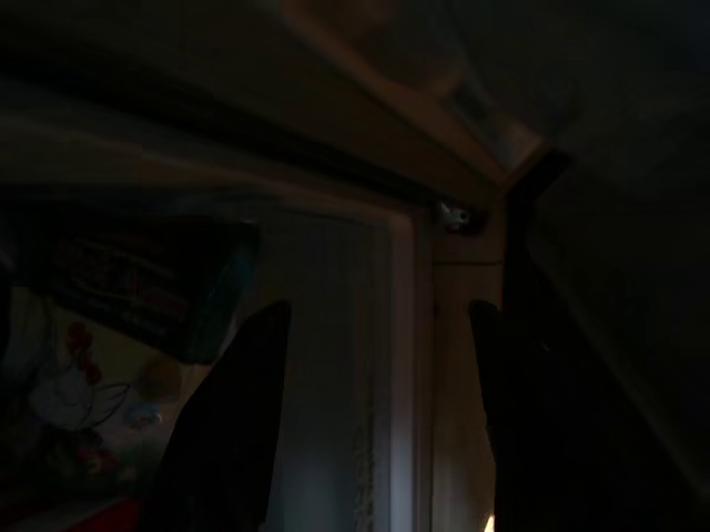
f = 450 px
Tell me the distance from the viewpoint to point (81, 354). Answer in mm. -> About 224 mm.
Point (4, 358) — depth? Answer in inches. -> About 9.0 in from the camera.
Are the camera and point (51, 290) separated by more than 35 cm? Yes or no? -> No
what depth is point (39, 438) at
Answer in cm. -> About 22.2 cm.
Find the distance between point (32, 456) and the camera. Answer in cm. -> Point (32, 456) sits about 22.3 cm away.
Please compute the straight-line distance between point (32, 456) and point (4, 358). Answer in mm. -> Just about 51 mm.
